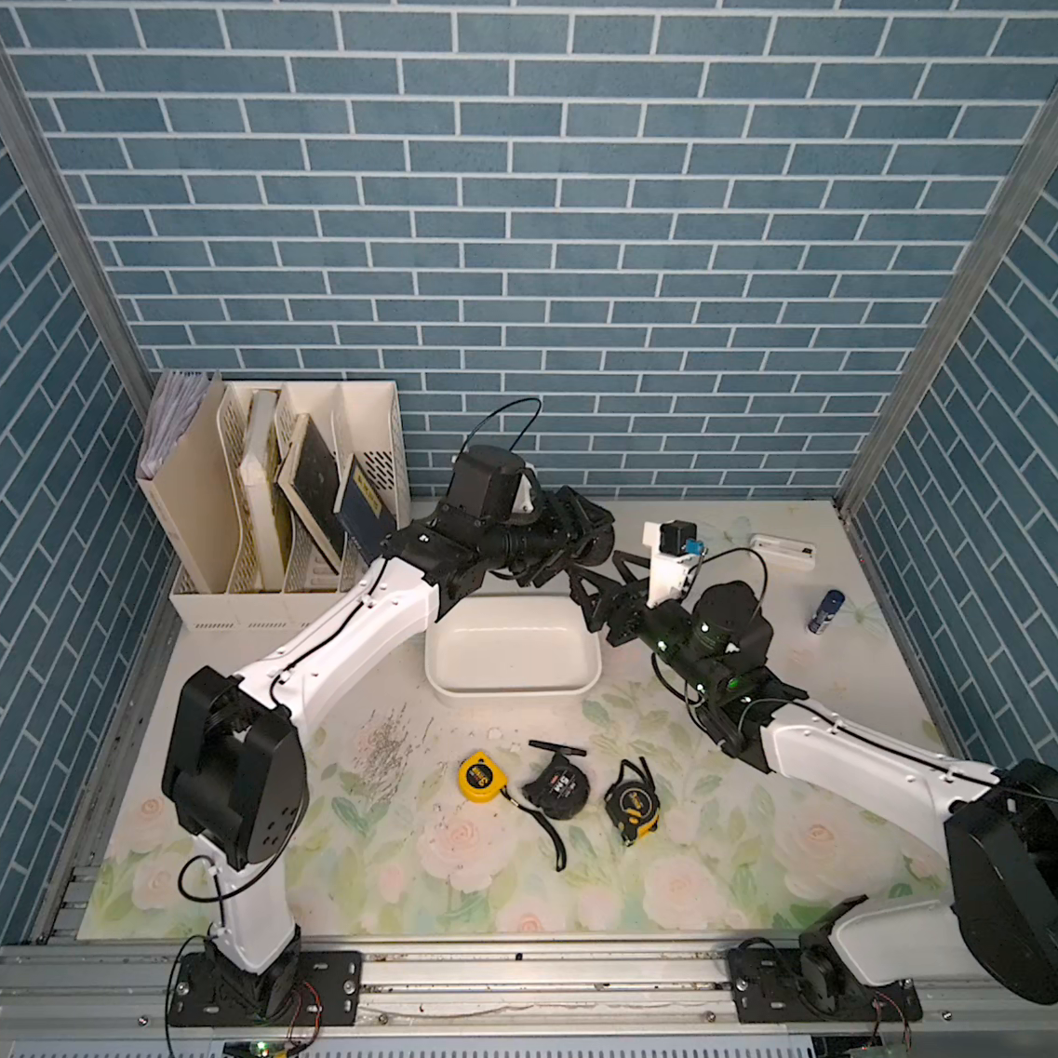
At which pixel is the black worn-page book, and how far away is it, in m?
(307, 481), 1.004 m
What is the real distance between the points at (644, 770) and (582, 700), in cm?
12.5
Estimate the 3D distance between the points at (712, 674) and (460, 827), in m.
0.395
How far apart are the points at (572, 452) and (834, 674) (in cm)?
54.7
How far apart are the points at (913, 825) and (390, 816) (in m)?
0.597
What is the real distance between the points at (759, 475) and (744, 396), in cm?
18.1
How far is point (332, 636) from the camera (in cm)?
52.9
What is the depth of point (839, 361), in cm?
106.0
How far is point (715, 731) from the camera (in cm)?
65.9
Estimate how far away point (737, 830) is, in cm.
87.2
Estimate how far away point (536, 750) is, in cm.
93.5
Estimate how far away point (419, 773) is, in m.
0.918
